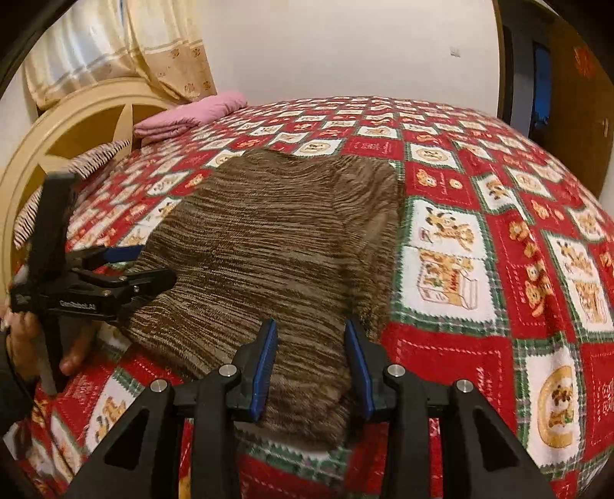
(1) Can you tell how far the folded pink blanket @ (192, 113) is from the camera?
Solution: 0.865 metres.
(2) Give me the range from the camera to the spot at (349, 122).
Solution: 0.482 metres.
(3) How far back from the lens is the spot at (411, 111)?
Solution: 0.616 metres.
(4) Who's closer to the camera, the spot at (422, 149) or the spot at (276, 215)?
Solution: The spot at (276, 215).
